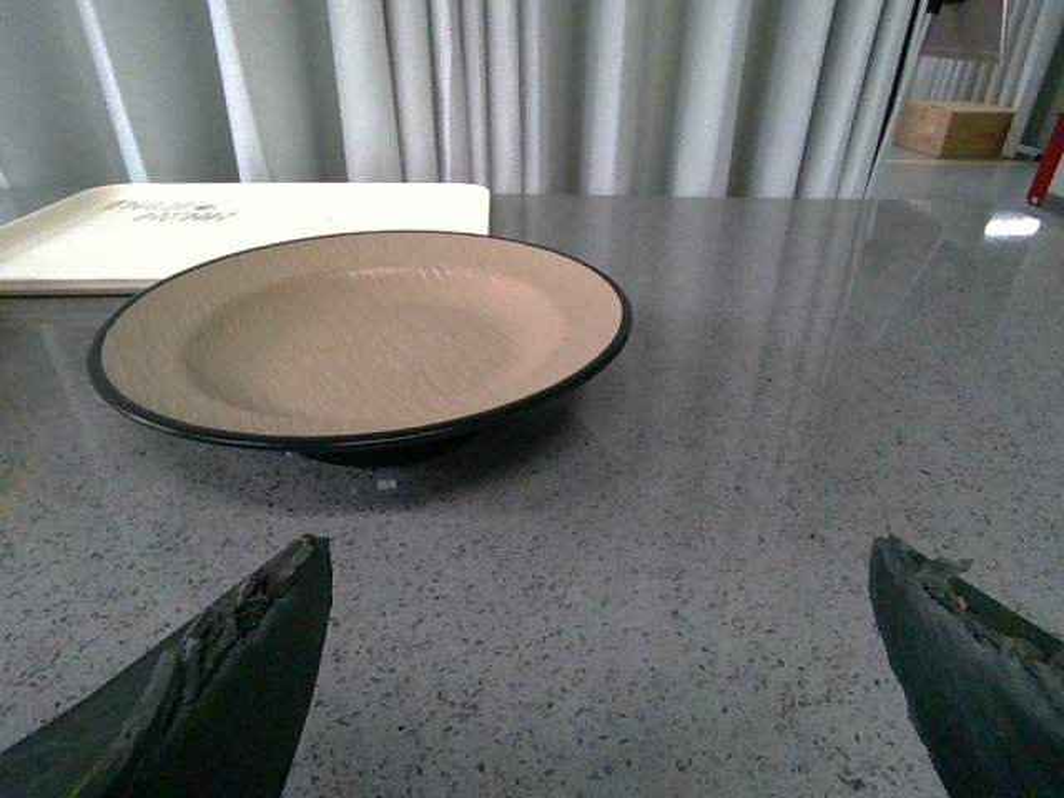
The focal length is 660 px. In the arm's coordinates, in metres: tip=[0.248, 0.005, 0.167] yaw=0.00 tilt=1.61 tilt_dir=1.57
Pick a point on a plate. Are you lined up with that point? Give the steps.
Plate: pixel (330, 348)
Where the gripper would land if lowered straight down: below the image
Offset right in the image: about -0.106 m
Offset up in the image: about 0.215 m
Image right, in the arm's axes = (cos(yaw), sin(yaw)) = (cos(0.00), sin(0.00)) = (1.000, 0.000)
Image up, in the arm's axes = (-sin(yaw), cos(yaw)) = (0.000, 1.000)
Move = offset right * image right + offset up * image up = -0.106 * (1.000, 0.000) + 0.215 * (0.000, 1.000) = (-0.106, 0.215) m
New position = tip + move = (0.248, 0.005) + (-0.106, 0.215) = (0.142, 0.220) m
Distance to move = sqrt((-0.106)^2 + 0.215^2) = 0.240 m
Lined up (within 0.02 m)? 0.240 >= 0.02, so no
